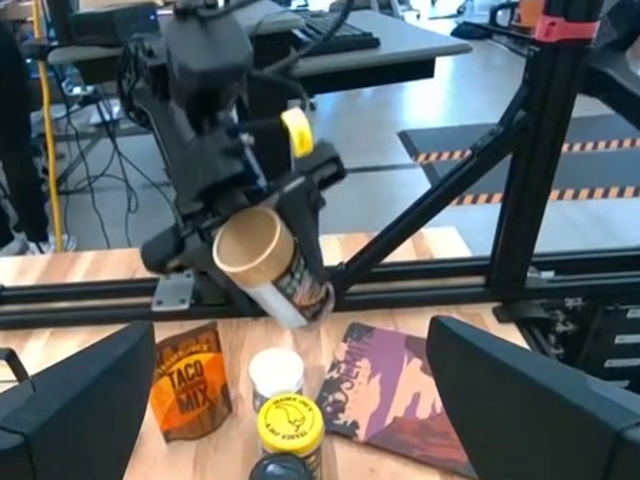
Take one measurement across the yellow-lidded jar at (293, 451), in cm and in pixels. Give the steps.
True size: about 4.0 cm
Endpoints: (266, 451), (320, 451)
Size in pixels = 320 - 266 = 54 px
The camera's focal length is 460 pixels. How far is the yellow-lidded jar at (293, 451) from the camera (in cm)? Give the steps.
Distance = focal length * true size / size in pixels = 460 * 4.0 / 54 = 34.1 cm
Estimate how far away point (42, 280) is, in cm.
71.3
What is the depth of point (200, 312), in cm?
59.9
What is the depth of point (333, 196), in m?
2.350
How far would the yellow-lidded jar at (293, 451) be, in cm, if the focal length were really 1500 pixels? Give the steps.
Distance = focal length * true size / size in pixels = 1500 * 4.0 / 54 = 111.1 cm
